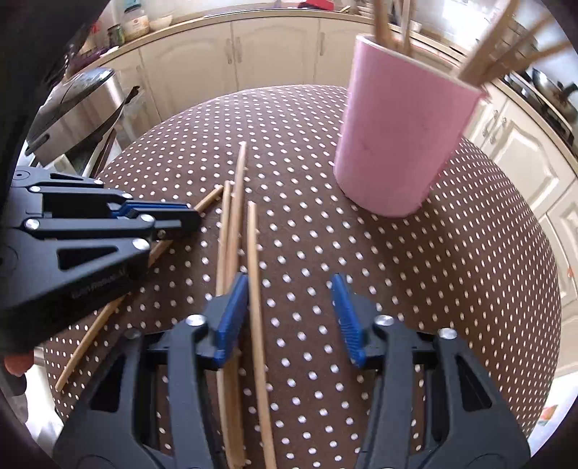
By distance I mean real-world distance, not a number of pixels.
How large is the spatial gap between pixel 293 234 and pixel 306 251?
0.049 ft

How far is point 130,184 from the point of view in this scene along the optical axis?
0.558 feet

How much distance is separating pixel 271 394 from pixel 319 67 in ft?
4.299

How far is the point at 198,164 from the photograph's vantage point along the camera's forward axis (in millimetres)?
182

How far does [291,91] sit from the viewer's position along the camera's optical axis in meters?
0.260

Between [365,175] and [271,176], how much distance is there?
0.243 ft

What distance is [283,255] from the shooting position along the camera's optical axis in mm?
139

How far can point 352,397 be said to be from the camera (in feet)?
0.300

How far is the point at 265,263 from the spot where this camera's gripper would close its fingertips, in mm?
21

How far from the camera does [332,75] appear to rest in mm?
1054

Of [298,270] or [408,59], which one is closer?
[408,59]

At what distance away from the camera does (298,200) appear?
0.531ft

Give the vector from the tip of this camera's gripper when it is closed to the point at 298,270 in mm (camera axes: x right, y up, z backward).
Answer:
(4, 7, -5)

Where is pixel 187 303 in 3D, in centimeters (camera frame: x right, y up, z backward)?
(-6.3, -5.0, -11.9)

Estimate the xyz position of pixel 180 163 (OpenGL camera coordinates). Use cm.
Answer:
(-10.2, 5.5, -18.4)

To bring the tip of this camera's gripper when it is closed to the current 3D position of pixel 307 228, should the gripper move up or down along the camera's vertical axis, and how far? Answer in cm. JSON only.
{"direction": "up", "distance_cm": 3.2}

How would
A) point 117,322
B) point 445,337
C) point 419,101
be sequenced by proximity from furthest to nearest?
point 117,322, point 419,101, point 445,337

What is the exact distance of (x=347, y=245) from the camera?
14.3 cm

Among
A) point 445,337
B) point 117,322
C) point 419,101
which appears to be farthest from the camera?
point 117,322

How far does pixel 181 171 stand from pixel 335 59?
3.973ft

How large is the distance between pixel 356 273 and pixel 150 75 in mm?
1138

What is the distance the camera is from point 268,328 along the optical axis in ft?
0.375

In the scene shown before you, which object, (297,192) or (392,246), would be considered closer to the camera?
(392,246)

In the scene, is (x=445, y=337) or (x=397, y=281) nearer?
(x=445, y=337)

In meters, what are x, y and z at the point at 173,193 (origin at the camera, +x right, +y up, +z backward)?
(-0.096, 0.024, -0.165)

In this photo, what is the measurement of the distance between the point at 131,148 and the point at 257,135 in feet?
0.503

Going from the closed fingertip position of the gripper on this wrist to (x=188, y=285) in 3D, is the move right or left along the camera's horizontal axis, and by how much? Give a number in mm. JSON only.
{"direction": "left", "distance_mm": 64}
